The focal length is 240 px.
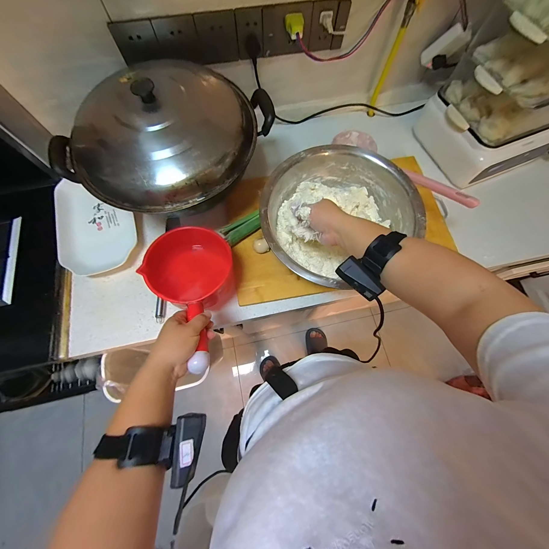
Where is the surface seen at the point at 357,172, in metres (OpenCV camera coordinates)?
(0.208, -0.256, 0.591)

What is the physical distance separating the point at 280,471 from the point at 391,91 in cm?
96.8

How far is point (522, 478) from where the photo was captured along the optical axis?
142 millimetres

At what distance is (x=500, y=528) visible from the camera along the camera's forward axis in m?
0.132

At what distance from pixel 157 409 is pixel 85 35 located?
35.86 inches

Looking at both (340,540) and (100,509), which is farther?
(100,509)

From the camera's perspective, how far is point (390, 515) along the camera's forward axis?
6.38 inches

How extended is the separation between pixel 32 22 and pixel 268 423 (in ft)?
3.180

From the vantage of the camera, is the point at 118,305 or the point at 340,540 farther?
the point at 118,305

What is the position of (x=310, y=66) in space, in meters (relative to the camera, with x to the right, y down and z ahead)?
(0.104, -0.601, 0.684)

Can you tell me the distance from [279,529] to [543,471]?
176mm

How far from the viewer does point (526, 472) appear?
0.143 m

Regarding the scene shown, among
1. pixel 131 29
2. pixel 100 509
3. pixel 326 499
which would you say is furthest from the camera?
pixel 131 29

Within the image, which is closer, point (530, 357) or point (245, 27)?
point (530, 357)

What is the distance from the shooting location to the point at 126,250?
0.614 m

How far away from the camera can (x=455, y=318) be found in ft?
0.953

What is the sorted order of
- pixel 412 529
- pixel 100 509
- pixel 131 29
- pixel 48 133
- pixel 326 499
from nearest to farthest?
pixel 412 529, pixel 326 499, pixel 100 509, pixel 131 29, pixel 48 133

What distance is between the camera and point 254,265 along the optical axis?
59.1 cm

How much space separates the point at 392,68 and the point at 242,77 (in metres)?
0.423

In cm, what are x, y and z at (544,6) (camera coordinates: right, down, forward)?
(48.8, -48.4, 42.8)

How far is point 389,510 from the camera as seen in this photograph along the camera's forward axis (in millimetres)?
164

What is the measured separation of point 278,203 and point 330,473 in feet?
1.667

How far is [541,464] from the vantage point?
0.142m
